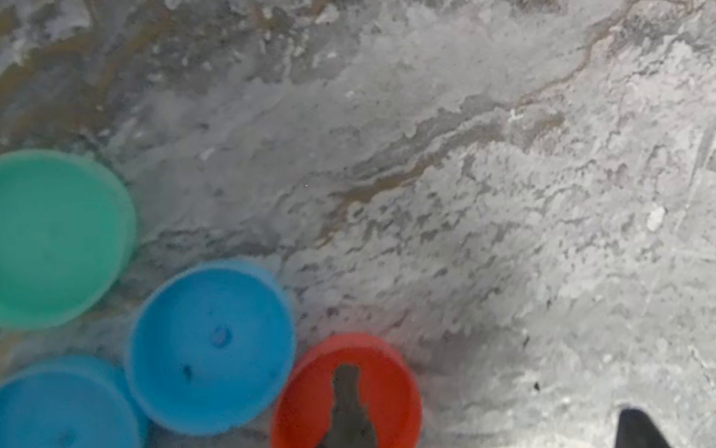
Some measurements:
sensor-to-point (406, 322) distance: 12.0 centimetres
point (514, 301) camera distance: 12.0 centimetres
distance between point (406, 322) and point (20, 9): 8.5 centimetres
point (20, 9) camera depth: 11.0 centimetres
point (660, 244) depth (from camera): 12.0 centimetres
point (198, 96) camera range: 11.2 centimetres
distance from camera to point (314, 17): 11.1 centimetres
